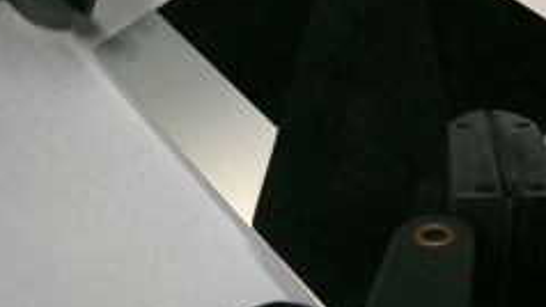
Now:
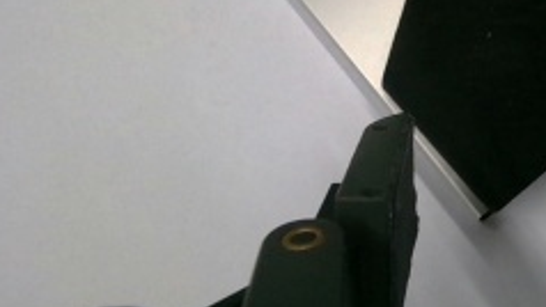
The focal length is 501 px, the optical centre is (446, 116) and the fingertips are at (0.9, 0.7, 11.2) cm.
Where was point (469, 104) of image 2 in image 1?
[332, 231]
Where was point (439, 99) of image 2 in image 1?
[302, 234]
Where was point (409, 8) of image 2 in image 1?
[277, 151]
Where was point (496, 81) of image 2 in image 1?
[355, 207]
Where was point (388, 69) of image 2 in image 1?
[259, 210]
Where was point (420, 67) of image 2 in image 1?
[287, 206]
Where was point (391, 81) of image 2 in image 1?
[261, 221]
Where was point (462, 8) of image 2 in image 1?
[321, 144]
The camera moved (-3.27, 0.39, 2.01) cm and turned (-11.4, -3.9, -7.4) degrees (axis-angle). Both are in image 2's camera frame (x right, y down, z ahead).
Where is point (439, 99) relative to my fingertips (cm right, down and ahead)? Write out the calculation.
Same point in image 1: (302, 234)
Lens distortion: small
Without the rotation = (302, 234) rotated by (11.4, 3.9, 7.4) degrees = (334, 115)
Parallax in x = 334 − 439 = -105 px
Pixels from centre = 334 − 446 = -112 px
Depth = (focal length × move right − pixels from centre × move ahead) ÷ parallax = (501 × (-3.27) − (-112) × 2.01) ÷ (-105) = (-1638.27 − (-225.12)) ÷ (-105) = -1413.15 ÷ (-105) = 13.5 cm
Right of the camera = (x − centre x) × depth ÷ focal length = (439 − 446) × 13.5 ÷ 501 = -0.2 cm
Down from the camera = (y − centre y) × depth ÷ focal length = (99 − 116) × 13.5 ÷ 501 = -0.5 cm
Offset = (right, down, depth) − fingertips = (-0.2, -0.5, 13.5) − (0.9, 0.7, 11.2) = (-1.1, -1.2, 2.3) cm
Between the fingers? no
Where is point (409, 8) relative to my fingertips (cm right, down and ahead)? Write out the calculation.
Same point in image 1: (277, 151)
Lens distortion: small
Without the rotation = (277, 151) rotated by (11.4, 3.9, 7.4) degrees = (316, 32)
Parallax in x = 316 − 409 = -93 px
Pixels from centre = 316 − 446 = -130 px
Depth = (focal length × move right − pixels from centre × move ahead) ÷ parallax = (501 × (-3.27) − (-130) × 2.01) ÷ (-93) = (-1638.27 − (-261.3)) ÷ (-93) = -1376.97 ÷ (-93) = 14.8 cm
Right of the camera = (x − centre x) × depth ÷ focal length = (409 − 446) × 14.8 ÷ 501 = -1.1 cm
Down from the camera = (y − centre y) × depth ÷ focal length = (8 − 116) × 14.8 ÷ 501 = -3.2 cm
Offset = (right, down, depth) − fingertips = (-1.1, -3.2, 14.8) − (0.9, 0.7, 11.2) = (-2.0, -3.9, 3.6) cm
Between the fingers? no
